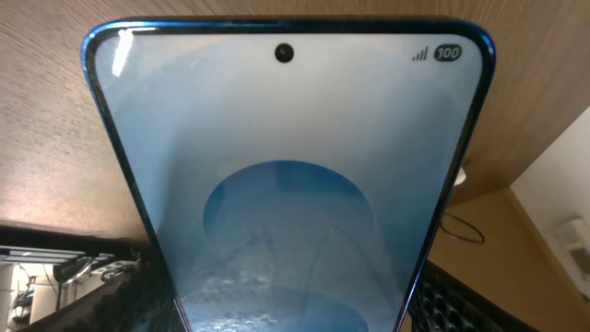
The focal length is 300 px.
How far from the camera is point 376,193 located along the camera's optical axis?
0.071m

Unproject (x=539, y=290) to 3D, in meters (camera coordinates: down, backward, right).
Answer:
(0.310, -0.742, 0.613)

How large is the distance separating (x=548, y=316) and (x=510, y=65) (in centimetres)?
73.7

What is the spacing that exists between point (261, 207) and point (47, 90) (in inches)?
8.08

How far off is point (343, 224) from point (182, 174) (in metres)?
0.041

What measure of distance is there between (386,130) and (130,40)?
0.053m

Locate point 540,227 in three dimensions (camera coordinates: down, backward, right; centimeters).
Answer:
(15.9, -77.1, 63.9)

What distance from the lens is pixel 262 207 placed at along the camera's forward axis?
2.89 inches

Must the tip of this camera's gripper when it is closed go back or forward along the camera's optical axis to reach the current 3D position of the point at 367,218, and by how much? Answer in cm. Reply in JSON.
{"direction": "back", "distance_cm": 2.0}

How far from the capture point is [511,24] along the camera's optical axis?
25.3cm

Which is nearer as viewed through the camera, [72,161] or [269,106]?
[269,106]

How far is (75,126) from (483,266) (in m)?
0.937

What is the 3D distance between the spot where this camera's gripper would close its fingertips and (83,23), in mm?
175

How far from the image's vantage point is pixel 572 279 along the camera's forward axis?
72.0 centimetres

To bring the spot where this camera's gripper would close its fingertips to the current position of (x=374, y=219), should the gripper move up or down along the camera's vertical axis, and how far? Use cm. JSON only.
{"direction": "up", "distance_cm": 2.0}

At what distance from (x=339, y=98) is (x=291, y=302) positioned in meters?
0.065

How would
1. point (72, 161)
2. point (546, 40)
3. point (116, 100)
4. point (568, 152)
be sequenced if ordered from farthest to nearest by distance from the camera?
point (568, 152) > point (546, 40) > point (72, 161) > point (116, 100)

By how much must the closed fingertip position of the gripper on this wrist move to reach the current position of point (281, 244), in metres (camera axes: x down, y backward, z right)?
(-0.013, 0.016, -0.003)

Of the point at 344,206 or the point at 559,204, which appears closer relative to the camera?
the point at 344,206

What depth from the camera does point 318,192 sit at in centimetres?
7.1

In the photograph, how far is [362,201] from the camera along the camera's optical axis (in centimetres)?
7.2

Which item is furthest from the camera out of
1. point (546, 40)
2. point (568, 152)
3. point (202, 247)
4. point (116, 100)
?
point (568, 152)

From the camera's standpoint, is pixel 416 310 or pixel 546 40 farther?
pixel 546 40

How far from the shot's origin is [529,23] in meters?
0.258

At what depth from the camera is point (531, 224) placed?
2.627ft

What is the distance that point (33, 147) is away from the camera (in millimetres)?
236

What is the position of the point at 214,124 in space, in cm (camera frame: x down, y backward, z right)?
(-0.9, -6.2, -1.7)
